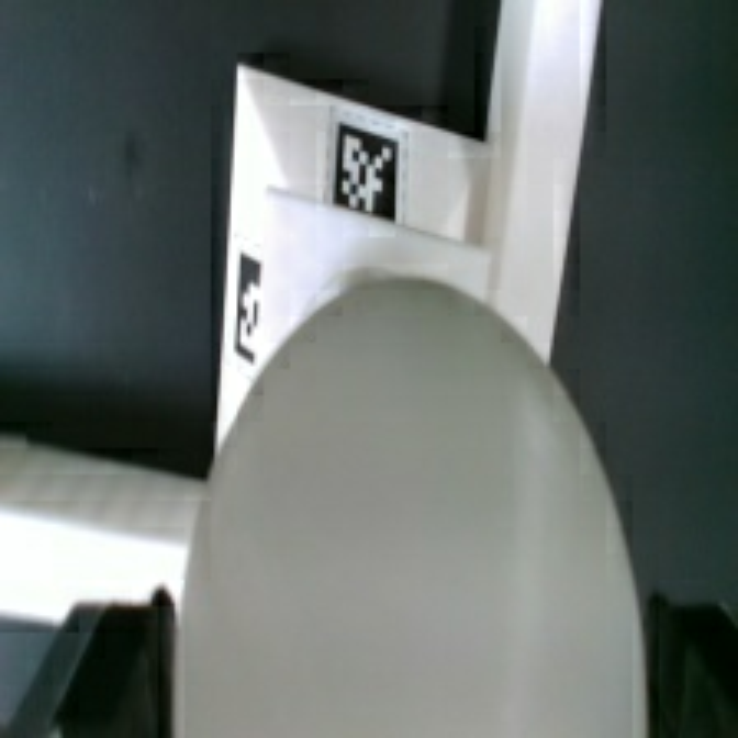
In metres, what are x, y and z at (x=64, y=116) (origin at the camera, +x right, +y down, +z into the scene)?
(-0.102, -0.045, 0.171)

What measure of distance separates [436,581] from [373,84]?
0.433ft

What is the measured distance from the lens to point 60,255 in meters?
0.177

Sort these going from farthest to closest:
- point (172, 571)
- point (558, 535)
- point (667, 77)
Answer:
point (667, 77) → point (172, 571) → point (558, 535)

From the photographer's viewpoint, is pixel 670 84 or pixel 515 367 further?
pixel 670 84

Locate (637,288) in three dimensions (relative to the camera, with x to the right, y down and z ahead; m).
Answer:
(0.104, -0.017, 0.206)

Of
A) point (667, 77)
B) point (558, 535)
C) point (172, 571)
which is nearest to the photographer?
point (558, 535)

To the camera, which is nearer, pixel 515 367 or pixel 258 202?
pixel 515 367

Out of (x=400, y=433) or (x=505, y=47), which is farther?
(x=505, y=47)

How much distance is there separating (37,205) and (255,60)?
7.7 centimetres

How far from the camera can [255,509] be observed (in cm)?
7.2

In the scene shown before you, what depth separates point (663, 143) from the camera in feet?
0.651

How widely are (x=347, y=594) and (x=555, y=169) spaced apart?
12.2 cm

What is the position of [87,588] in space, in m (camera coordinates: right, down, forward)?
(-0.089, 0.039, 0.163)

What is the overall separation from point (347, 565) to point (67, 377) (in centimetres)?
15.3

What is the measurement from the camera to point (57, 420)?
18.5 cm

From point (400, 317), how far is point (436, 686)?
0.029m

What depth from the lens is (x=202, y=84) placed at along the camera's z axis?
0.175m

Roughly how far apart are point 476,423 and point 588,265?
5.90 inches

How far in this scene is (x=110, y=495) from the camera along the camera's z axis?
0.176 m

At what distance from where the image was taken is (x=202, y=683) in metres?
0.071

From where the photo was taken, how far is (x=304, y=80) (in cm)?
17.9

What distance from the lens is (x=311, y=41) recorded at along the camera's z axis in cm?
17.7
